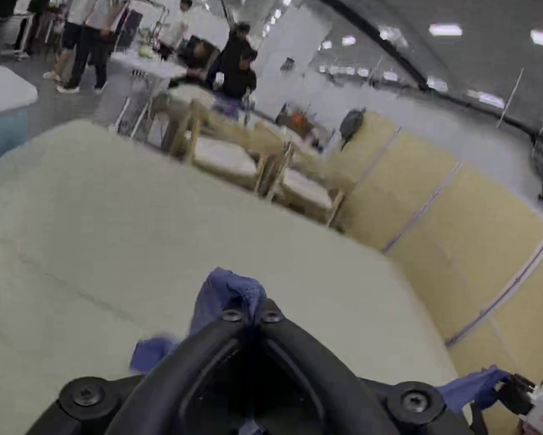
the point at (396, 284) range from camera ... 1304 millimetres
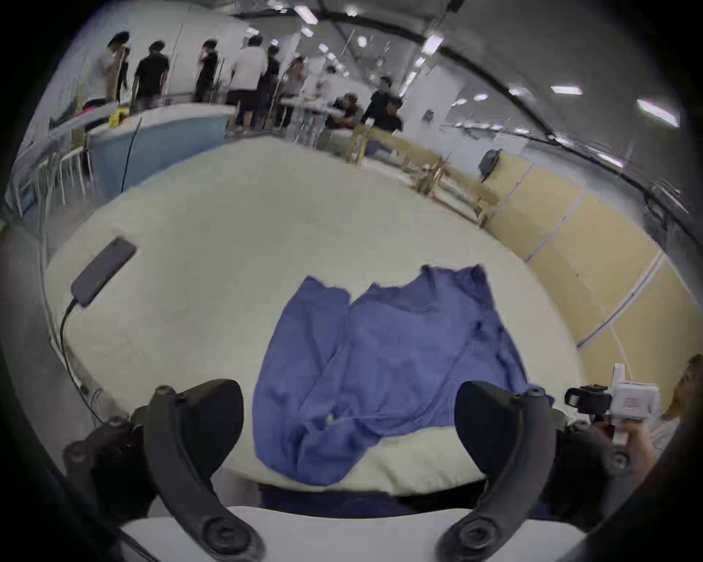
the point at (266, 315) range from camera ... 275 millimetres
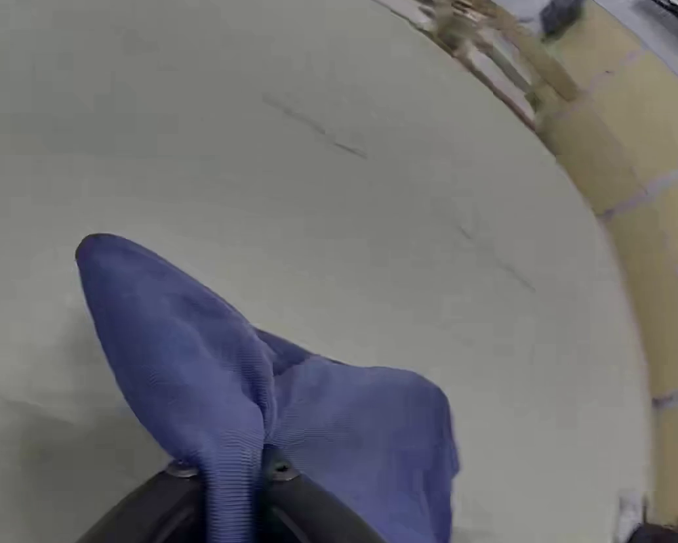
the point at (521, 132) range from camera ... 933 millimetres
